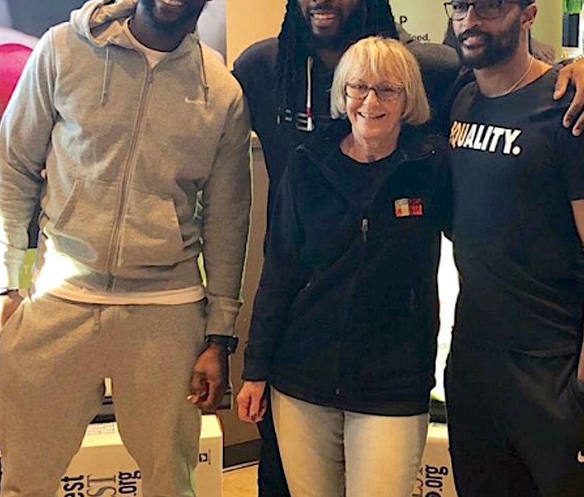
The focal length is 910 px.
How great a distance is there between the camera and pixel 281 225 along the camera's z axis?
1.76 m

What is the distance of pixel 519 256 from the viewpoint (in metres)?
1.62

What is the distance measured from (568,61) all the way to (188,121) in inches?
28.5

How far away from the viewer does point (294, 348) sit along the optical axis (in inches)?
68.4

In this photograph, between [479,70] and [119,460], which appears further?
[119,460]

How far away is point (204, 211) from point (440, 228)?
1.59 feet

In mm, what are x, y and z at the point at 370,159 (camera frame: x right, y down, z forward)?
(144, -165, 1677)

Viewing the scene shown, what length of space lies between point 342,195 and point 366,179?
0.05 metres

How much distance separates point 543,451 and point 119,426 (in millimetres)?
817

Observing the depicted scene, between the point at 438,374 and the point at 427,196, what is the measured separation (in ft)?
3.45

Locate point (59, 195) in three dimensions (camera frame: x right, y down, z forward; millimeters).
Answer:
(-447, -103, 1761)

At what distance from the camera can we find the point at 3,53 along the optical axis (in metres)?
2.23

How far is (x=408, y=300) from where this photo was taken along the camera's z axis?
66.5 inches

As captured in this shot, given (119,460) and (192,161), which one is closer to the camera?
(192,161)

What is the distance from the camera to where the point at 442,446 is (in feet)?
8.10

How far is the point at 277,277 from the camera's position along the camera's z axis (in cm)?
176

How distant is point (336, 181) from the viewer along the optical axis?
1674mm

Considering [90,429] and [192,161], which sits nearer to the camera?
[192,161]

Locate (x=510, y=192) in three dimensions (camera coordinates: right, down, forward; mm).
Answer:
(386, -98, 1608)

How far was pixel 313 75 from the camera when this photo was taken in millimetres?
1858

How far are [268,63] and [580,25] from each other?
3.10m
